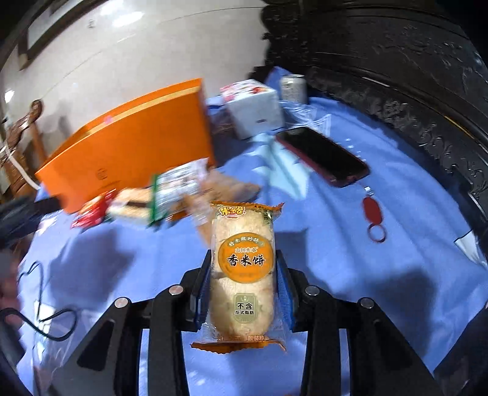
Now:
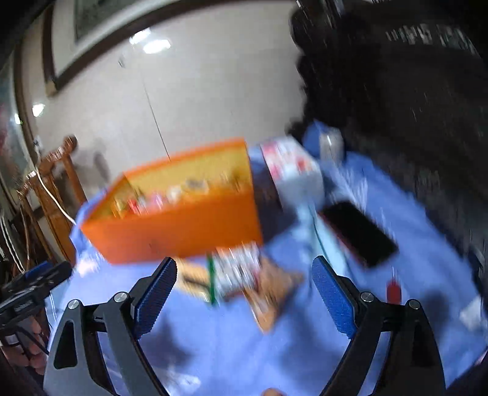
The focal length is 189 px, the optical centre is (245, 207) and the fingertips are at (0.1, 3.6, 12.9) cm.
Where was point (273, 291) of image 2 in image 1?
[219, 192]
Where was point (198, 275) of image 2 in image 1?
[141, 195]
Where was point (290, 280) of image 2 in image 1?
[240, 184]
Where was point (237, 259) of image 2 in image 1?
[182, 171]
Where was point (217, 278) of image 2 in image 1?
[158, 192]
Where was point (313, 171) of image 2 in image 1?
[267, 92]
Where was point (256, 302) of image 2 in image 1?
[198, 207]
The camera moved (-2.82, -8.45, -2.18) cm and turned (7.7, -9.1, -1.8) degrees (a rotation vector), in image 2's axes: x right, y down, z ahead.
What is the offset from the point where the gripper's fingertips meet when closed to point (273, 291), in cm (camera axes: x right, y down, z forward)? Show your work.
In image 1: (219, 192)
Lens distortion: too large to triangulate
Depth by eye ≈ 19.6 cm
Right of the camera ≈ 3.2 cm
Down from the camera ≈ 9.5 cm
From the fingertips = (right, down, depth) - fingertips = (3.2, 9.5, 19.6) - (0.1, 3.6, 12.9) = (3.1, 5.9, 6.7) cm
Between the fingers? no
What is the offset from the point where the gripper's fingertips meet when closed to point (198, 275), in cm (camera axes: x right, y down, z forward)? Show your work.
In image 1: (141, 195)
Lens distortion: too large to triangulate
Depth by eye ≈ 25.6 cm
Right of the camera ≈ -6.8 cm
Down from the camera ≈ 9.9 cm
From the fingertips = (right, down, depth) - fingertips = (-6.8, 9.9, 25.6) - (0.1, 3.6, 12.9) = (-6.9, 6.3, 12.7) cm
Between the fingers? no
